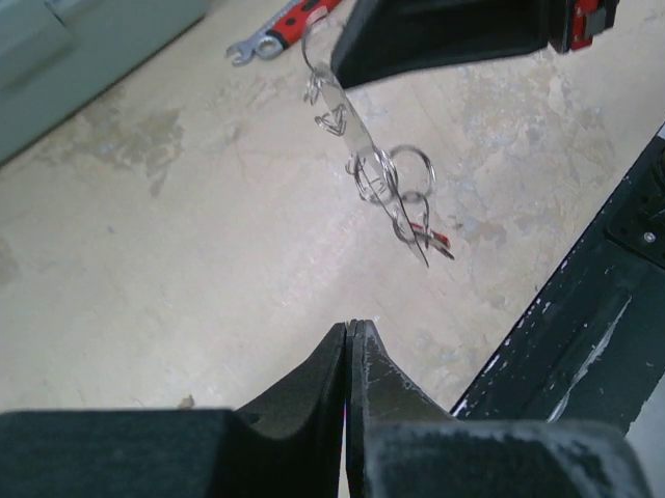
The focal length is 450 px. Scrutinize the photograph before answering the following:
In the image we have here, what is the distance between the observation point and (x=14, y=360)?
444mm

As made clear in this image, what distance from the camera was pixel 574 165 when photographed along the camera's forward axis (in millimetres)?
423

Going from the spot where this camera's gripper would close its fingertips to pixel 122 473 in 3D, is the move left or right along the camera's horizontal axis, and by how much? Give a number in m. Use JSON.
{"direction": "left", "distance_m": 0.023}

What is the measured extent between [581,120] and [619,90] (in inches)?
2.36

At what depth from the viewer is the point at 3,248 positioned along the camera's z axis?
0.498 metres

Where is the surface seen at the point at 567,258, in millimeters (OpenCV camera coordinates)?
(214, 9, 387)

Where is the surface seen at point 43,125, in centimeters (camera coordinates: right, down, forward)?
(-32.4, -14.0, 53.7)

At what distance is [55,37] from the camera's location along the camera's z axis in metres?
0.472

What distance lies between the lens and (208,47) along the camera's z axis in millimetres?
569

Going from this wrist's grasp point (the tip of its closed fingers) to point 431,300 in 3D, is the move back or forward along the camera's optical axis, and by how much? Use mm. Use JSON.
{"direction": "forward", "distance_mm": 247}

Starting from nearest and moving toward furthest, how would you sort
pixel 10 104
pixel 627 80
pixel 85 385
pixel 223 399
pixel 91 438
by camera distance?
pixel 91 438 < pixel 223 399 < pixel 85 385 < pixel 627 80 < pixel 10 104

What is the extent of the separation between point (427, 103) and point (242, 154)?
0.208 meters

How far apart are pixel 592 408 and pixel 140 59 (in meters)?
0.608

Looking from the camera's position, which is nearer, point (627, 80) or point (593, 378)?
point (593, 378)

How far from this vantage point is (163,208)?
19.05 inches

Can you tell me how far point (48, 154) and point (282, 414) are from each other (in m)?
0.576

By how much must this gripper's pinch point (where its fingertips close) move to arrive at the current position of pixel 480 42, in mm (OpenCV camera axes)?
(48, -103, 15)

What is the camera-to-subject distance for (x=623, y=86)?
44.9 cm

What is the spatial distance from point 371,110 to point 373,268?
0.185m

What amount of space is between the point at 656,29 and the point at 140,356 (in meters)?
0.643

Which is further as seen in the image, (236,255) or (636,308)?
(236,255)

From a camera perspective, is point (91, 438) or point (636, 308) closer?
point (91, 438)

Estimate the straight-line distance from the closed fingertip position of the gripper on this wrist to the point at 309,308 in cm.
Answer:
26.8

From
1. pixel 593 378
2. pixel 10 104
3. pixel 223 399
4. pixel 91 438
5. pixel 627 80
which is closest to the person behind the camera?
pixel 91 438

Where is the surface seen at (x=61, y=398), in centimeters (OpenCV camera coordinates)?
(-23.9, 13.3, 42.0)

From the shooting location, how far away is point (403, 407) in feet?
0.264

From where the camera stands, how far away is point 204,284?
440 millimetres
